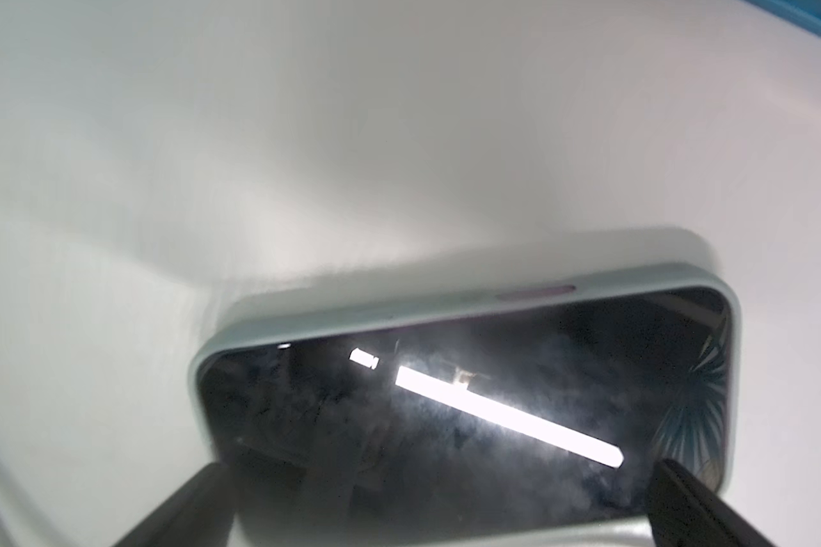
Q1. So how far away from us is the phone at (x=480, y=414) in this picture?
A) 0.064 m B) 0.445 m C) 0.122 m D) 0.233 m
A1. C)

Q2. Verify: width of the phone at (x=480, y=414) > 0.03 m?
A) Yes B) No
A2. A)

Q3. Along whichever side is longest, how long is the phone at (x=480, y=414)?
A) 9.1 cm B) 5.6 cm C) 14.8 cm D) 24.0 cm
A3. C)

